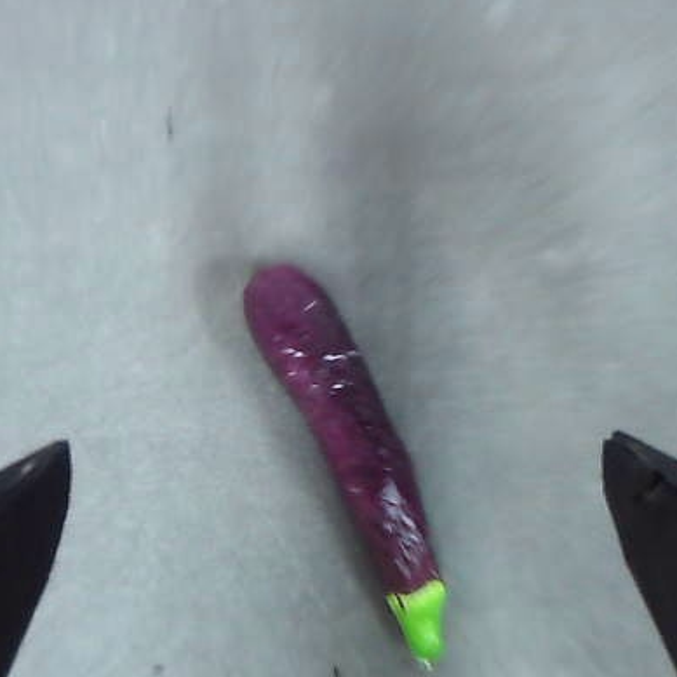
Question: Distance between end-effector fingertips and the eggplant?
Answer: Roughly 18.7 cm.

